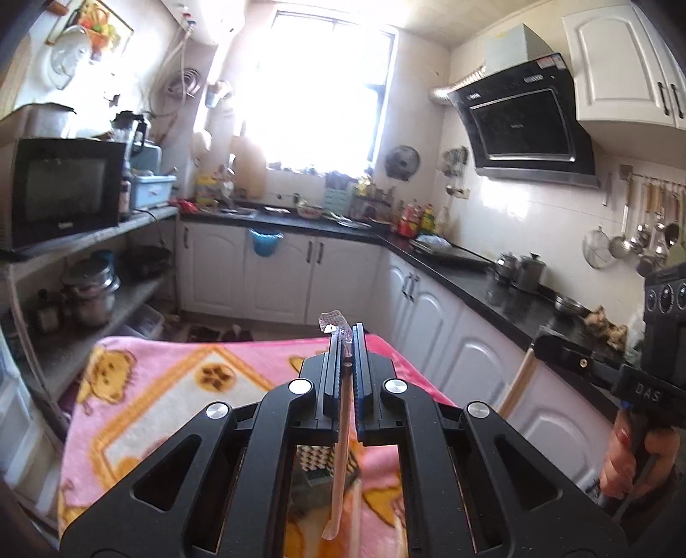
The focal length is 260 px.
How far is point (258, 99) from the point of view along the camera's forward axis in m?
1.745

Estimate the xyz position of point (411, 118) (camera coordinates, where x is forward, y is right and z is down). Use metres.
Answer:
(1.915, 0.586, -1.318)

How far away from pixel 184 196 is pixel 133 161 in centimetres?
56.4

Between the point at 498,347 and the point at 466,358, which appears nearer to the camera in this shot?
the point at 498,347

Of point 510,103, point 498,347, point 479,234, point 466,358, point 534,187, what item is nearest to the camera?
point 498,347

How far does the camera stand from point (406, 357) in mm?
1231

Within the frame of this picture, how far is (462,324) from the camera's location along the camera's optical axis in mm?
862

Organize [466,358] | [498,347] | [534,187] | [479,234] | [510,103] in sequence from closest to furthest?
1. [498,347]
2. [466,358]
3. [510,103]
4. [534,187]
5. [479,234]

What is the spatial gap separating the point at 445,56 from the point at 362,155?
4.629 feet

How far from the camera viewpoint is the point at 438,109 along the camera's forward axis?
1.917 metres

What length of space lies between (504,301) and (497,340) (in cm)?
19.6

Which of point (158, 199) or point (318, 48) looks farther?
point (318, 48)

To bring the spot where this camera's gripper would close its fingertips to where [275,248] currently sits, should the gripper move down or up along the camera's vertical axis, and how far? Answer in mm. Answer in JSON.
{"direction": "up", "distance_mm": 179}

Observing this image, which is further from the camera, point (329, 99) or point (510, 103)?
point (329, 99)

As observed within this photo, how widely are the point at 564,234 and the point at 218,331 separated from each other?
6.616 feet

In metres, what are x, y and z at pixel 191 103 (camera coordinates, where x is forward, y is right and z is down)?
(1.289, -1.016, -1.147)

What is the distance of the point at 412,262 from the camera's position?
1262 millimetres

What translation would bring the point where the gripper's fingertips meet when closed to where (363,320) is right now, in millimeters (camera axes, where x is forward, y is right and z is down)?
(1640, 142, 280)

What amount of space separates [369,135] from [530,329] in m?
1.974

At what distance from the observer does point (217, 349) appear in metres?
0.576

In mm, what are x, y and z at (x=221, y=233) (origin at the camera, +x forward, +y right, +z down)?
(1403, -697, -233)

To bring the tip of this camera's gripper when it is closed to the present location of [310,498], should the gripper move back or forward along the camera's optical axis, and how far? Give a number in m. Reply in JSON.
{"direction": "forward", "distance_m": 0.114}

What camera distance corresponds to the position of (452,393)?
0.838 m

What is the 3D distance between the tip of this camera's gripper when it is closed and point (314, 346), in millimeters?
585

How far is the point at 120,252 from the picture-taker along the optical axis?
1.109 m

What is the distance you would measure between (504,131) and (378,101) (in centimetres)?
126.8

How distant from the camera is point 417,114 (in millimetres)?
1912
